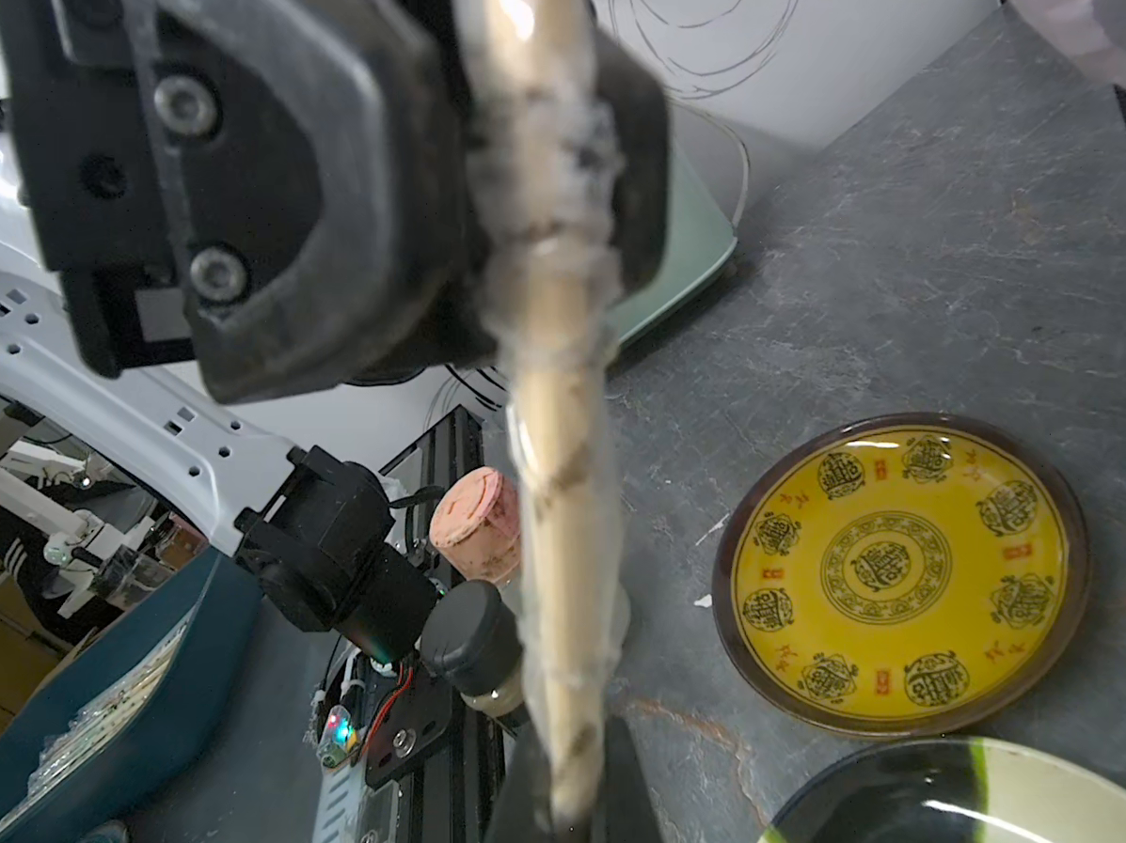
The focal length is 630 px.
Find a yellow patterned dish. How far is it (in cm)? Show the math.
Position in the image: (904, 554)
Opposite edges: (901, 415), (901, 736)
Size in pixels = 736 - 415 = 321 px
True size ≈ 14.1 cm
Depth = focal length · true size / size in pixels = 630 · 14.1 / 321 = 27.7 cm
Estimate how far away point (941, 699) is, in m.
0.23
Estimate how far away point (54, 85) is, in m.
0.10
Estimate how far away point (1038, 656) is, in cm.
21.1
